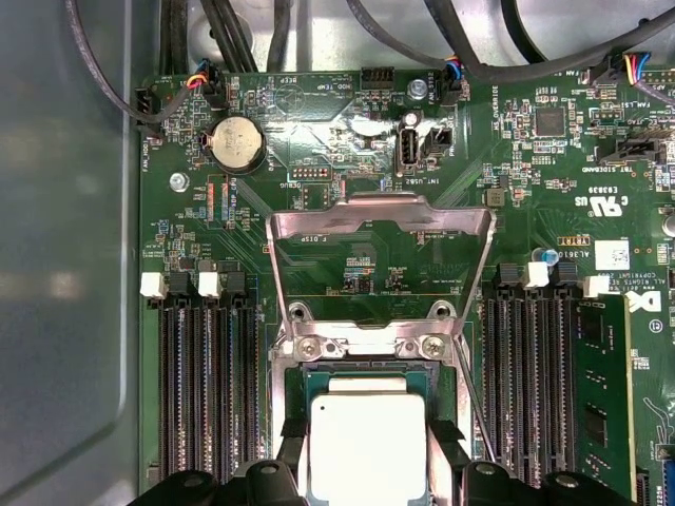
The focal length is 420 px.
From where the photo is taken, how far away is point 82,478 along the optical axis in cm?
13.2

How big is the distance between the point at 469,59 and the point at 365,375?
117 millimetres

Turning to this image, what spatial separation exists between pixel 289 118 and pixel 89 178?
0.247ft

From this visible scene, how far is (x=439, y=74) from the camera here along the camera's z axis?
16.3 cm

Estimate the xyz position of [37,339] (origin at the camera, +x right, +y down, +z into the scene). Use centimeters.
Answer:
(-8.2, 2.2, 11.4)

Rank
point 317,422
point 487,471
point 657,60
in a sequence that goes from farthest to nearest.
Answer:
1. point 657,60
2. point 317,422
3. point 487,471

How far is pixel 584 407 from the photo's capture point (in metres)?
0.149

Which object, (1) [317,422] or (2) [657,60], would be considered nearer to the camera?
(1) [317,422]

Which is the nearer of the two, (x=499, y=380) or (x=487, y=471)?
(x=487, y=471)

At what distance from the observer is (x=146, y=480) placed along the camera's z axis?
0.160m

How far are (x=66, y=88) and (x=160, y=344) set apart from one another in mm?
92

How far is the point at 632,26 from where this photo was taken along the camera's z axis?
0.178 metres

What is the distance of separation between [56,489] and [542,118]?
0.681ft

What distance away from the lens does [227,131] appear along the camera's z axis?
160 millimetres

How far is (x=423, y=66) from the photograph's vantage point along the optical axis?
172 millimetres

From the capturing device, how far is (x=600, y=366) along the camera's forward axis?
5.48 inches

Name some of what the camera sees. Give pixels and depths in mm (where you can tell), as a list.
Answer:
- coin battery (236, 143): 159 mm
- cpu cover (379, 216)
- green memory stick (601, 390): 139 mm

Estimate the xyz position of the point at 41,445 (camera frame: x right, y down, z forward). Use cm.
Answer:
(-8.2, 5.2, 11.5)
